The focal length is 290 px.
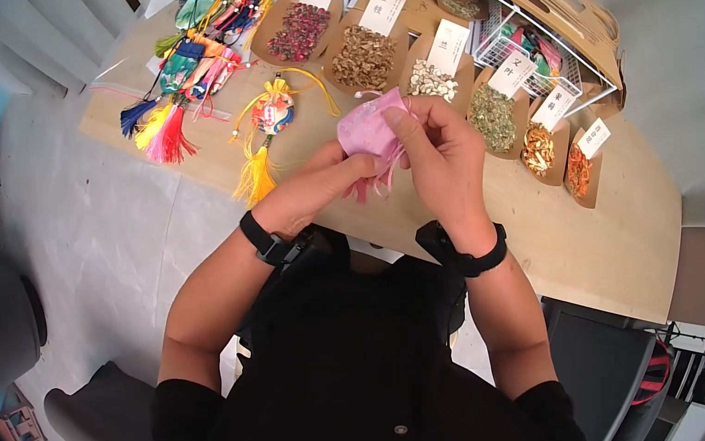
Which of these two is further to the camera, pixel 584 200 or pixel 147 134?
pixel 584 200

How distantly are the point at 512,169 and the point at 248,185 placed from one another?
0.444 metres

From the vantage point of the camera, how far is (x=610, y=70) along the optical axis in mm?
277

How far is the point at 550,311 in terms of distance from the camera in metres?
1.071

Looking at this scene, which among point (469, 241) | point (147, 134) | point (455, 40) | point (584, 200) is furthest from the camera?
point (584, 200)

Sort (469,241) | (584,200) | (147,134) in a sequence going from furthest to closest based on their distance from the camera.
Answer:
1. (584,200)
2. (147,134)
3. (469,241)

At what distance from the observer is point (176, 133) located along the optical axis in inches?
14.45

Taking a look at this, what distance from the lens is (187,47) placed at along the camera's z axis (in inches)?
13.20

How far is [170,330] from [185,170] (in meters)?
0.232

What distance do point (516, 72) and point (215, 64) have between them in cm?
50.9

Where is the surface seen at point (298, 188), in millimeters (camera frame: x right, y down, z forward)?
(-55, -32, 283)

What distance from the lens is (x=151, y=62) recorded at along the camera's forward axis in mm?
357

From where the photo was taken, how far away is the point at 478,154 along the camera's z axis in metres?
0.230

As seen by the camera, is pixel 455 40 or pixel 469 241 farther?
pixel 455 40

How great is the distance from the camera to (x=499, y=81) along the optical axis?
0.425m

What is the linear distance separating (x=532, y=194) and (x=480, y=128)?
0.553ft

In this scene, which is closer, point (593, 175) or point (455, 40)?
point (455, 40)

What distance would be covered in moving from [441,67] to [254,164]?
1.152ft

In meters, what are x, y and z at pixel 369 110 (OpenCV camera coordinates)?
(0.016, -0.106, 0.261)

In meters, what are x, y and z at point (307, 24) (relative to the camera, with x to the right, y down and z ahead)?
(-0.082, -0.329, 0.395)

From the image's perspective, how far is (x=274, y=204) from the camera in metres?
0.291

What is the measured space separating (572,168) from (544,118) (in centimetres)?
12.6

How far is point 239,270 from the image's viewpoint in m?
0.292
